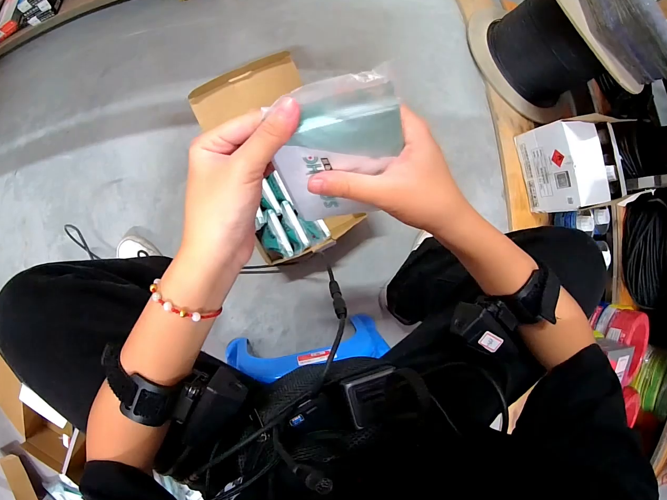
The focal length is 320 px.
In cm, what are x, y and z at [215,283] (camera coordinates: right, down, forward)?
(-6.9, 2.0, 18.0)

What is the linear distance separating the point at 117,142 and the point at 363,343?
632 millimetres

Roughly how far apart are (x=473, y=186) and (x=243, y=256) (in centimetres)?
64.7

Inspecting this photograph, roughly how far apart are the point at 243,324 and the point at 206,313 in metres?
0.44

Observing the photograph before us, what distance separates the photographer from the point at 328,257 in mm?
624

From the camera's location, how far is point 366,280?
0.65 meters

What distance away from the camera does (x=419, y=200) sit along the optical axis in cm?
19.4

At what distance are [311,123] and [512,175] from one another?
0.70 m

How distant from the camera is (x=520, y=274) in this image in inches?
8.46

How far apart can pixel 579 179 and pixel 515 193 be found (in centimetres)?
18.9

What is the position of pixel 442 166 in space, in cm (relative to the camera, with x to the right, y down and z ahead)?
(7.2, -5.5, 20.1)

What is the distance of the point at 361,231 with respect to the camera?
2.101ft

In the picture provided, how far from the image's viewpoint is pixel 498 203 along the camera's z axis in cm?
71.4

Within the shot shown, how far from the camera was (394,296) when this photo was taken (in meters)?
0.57

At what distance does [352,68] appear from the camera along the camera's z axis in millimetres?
622

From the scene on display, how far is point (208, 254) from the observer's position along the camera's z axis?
0.17m

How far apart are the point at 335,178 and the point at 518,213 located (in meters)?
0.69

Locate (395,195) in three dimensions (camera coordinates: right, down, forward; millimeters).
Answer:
(38, -33, 194)
